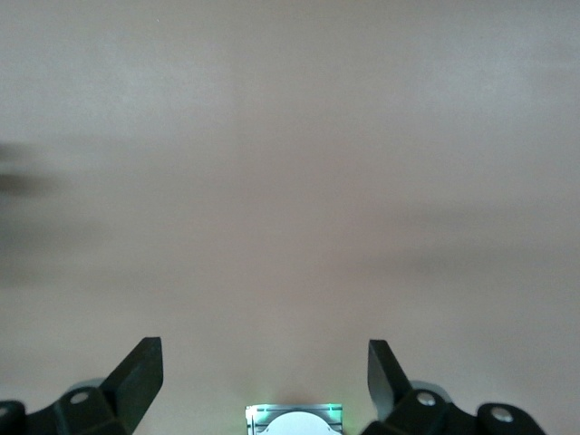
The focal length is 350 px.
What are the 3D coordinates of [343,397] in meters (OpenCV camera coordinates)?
(0.102, 0.361, 0.705)

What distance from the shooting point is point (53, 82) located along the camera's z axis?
1.819 ft

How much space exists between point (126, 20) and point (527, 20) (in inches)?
23.97

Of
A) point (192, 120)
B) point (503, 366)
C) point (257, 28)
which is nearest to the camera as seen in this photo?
point (257, 28)

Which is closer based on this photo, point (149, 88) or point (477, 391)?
point (149, 88)

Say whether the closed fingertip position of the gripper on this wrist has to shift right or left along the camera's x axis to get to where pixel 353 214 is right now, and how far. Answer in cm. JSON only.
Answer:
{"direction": "right", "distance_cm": 11.7}

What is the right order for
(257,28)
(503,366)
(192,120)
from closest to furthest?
(257,28) < (192,120) < (503,366)

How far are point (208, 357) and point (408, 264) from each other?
42.0 cm

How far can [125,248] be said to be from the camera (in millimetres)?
626

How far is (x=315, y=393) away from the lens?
704 millimetres

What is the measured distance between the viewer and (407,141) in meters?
0.574

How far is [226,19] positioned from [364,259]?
451mm

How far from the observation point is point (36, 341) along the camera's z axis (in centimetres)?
67.6

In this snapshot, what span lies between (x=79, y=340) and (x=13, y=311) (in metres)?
0.132

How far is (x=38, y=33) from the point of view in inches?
21.11

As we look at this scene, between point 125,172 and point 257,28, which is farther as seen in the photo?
point 125,172

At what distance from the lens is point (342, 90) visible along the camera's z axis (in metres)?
0.554

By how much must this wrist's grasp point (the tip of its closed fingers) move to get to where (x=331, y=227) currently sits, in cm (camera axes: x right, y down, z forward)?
(7.9, -4.6, 44.9)

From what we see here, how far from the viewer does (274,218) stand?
23.99 inches

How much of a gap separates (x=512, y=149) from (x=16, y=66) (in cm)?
80.9

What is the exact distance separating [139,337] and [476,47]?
77.4 cm

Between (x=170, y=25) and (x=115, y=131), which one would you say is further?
(x=115, y=131)

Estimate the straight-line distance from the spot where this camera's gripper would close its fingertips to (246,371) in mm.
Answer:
585

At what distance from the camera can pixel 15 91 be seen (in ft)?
1.833

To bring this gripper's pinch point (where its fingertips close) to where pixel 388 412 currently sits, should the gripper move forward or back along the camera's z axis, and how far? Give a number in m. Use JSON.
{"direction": "back", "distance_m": 0.048}

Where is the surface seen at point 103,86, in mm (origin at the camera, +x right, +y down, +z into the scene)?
(-301, -212, 556)

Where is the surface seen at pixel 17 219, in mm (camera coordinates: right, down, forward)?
(-484, 2, 612)
